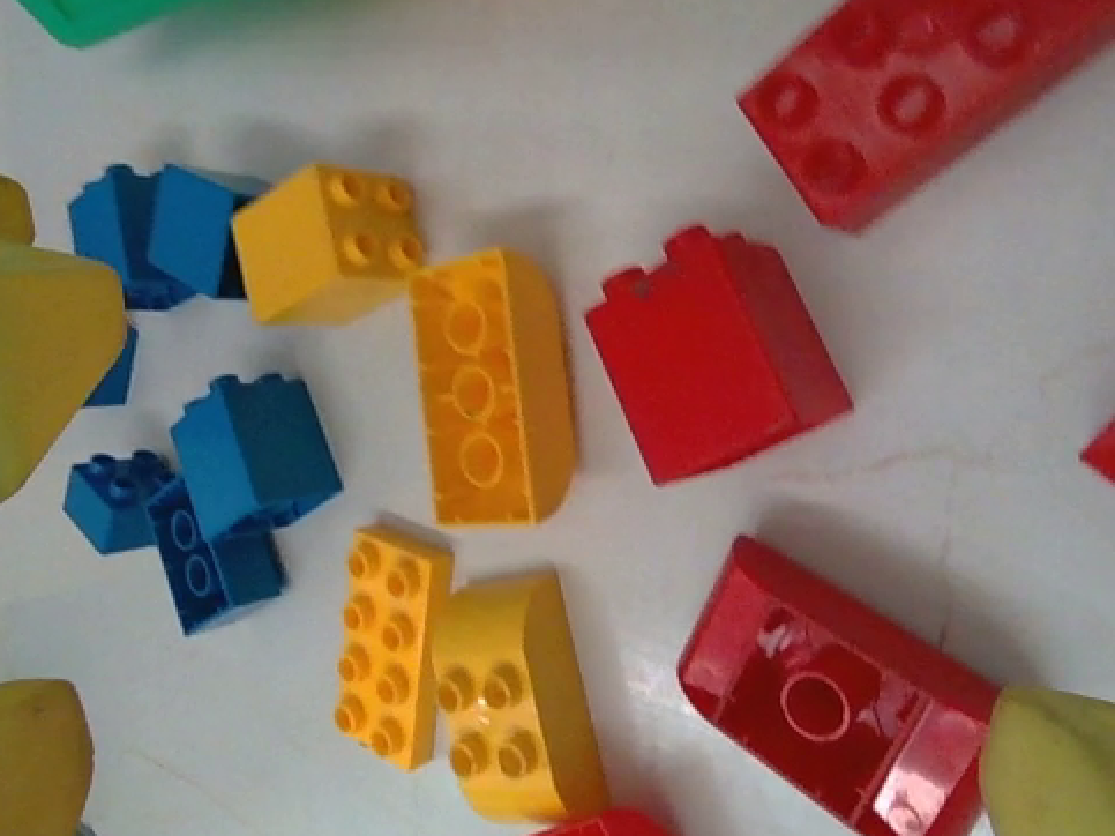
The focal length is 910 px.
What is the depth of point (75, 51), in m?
0.367
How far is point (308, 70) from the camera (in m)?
0.278
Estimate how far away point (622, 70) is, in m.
0.210
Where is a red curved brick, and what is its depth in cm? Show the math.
Position in the image: (829, 717)
Endpoints: (795, 784), (893, 622)
Apparent size = sqrt((893 - 795)**2 + (784 - 622)**2) = 189 px
Real size ~ 3.6 cm
Depth = focal length * real size / apparent size = 910 * 3.6 / 189 = 17.3 cm
